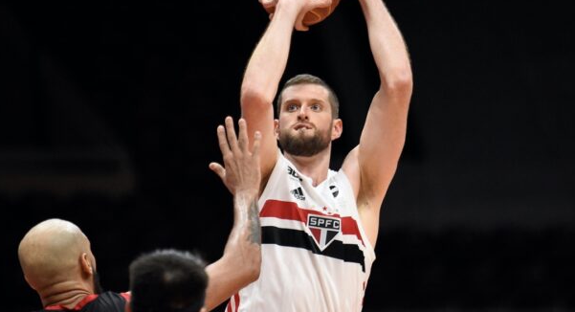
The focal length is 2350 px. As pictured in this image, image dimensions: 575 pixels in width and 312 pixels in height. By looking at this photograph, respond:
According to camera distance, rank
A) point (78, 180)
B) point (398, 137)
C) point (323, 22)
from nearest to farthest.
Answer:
point (398, 137), point (78, 180), point (323, 22)

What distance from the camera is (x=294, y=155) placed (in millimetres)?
10964

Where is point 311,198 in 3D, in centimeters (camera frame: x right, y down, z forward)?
(11, 19, 1069)

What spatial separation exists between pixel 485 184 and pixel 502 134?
187 cm

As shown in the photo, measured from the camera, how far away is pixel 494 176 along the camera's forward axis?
38105mm

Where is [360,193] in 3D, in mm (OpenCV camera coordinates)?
(351, 183, 11369)

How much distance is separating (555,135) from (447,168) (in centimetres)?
197

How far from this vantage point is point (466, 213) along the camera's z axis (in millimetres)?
37104

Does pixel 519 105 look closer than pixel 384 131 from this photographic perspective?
No

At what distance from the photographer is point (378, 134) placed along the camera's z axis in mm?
11263

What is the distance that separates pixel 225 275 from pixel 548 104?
31240 mm

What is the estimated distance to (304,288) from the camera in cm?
1038

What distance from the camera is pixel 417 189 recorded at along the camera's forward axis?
37.4 metres

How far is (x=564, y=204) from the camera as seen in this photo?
121 feet

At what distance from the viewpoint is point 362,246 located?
35.5ft

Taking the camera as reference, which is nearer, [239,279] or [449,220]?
[239,279]

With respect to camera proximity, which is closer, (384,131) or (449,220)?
(384,131)

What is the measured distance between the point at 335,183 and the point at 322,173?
8 cm

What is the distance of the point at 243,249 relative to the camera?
9226mm

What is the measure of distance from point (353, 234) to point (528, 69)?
30.5 m

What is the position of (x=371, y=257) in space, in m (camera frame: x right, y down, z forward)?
(0.40, 0.48, 11.06)

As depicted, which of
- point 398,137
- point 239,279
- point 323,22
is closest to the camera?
point 239,279

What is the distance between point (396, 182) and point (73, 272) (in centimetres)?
2735
